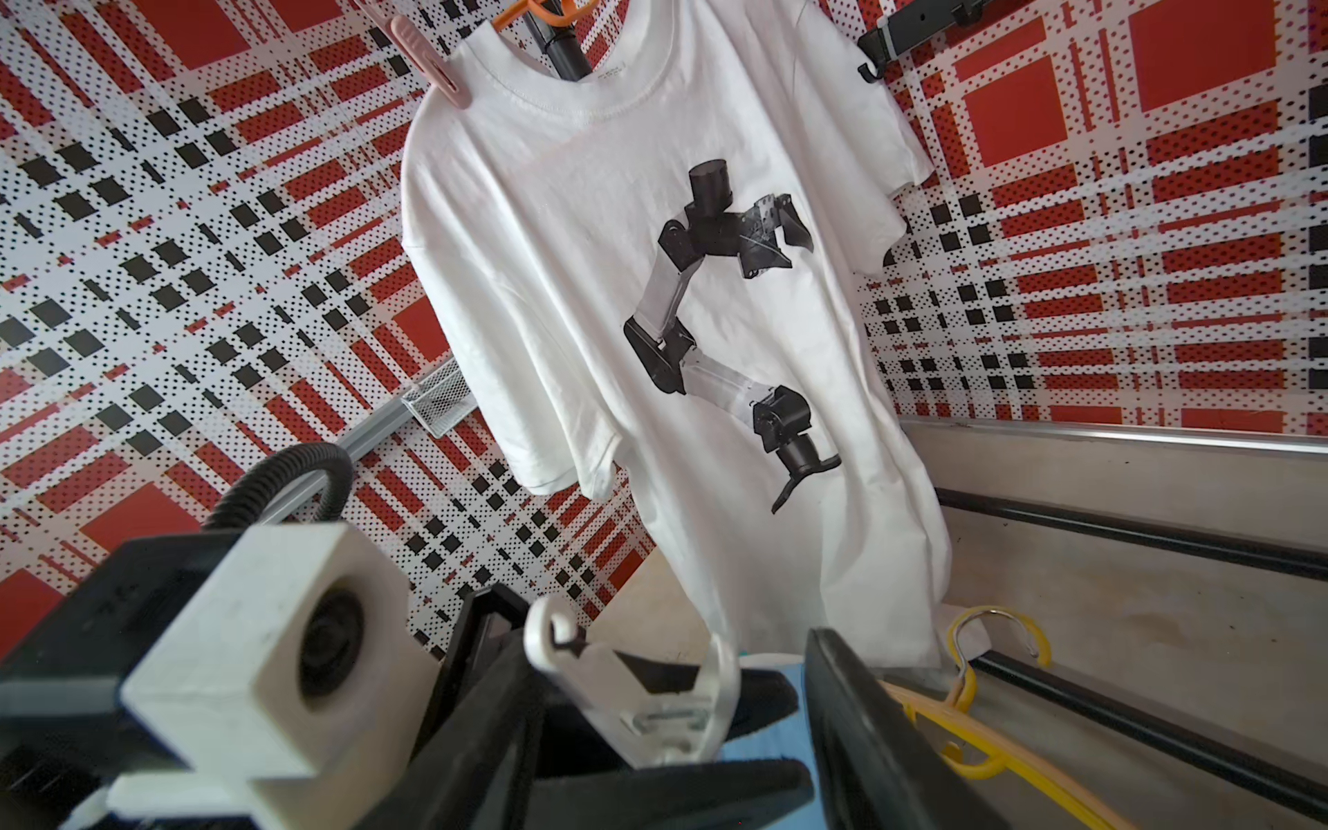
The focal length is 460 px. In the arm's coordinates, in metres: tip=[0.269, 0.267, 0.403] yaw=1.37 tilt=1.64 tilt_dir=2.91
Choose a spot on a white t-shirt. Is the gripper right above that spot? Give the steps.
White t-shirt: pixel (646, 288)
Going straight down, the gripper lands at: (750, 778)
Offset right in the picture ≈ -0.011 m
Offset up in the picture ≈ 0.343 m
Picture right, in the arm's axes = (cos(yaw), sin(yaw)) = (cos(1.37), sin(1.37)) = (0.199, 0.980)
Picture up, in the arm's axes = (-sin(yaw), cos(yaw)) = (-0.980, 0.199)
Move = offset right × picture right + offset up × picture up = -0.011 × (0.199, 0.980) + 0.343 × (-0.980, 0.199) = (-0.338, 0.057) m
New position = tip + move = (0.269, 0.267) + (-0.338, 0.057) = (-0.069, 0.324) m
Length of the move = √((-0.338)² + 0.057²) = 0.343 m
Lined up (within 0.02 m)? 0.343 ≥ 0.02, so no
